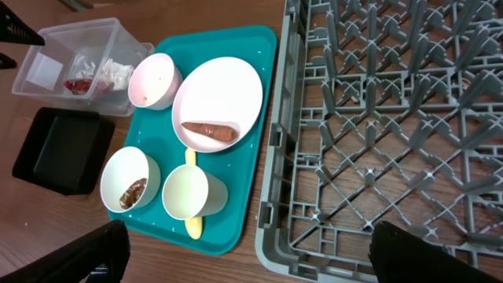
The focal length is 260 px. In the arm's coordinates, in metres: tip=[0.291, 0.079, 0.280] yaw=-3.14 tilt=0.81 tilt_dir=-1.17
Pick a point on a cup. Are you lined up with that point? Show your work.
Cup: pixel (194, 192)
Going straight down, the gripper lands at: (326, 225)
Error right in the image ≈ -0.177 m
Error up in the image ≈ 0.044 m
Image right, in the arm's axes = (cos(yaw), sin(yaw)) = (cos(-3.14), sin(-3.14)) = (-1.000, -0.002)
Image up, in the arm's axes = (-sin(yaw), cos(yaw)) = (0.002, -1.000)
Move = error right * image right + error up * image up = -0.177 * (-1.000, -0.002) + 0.044 * (0.002, -1.000) = (0.177, -0.044) m
Target = tip + move = (0.291, 0.079) + (0.177, -0.044) = (0.468, 0.035) m
Length of the move = sqrt(0.177^2 + (-0.044)^2) = 0.182 m
Lined up (within 0.02 m)? 0.182 >= 0.02, so no
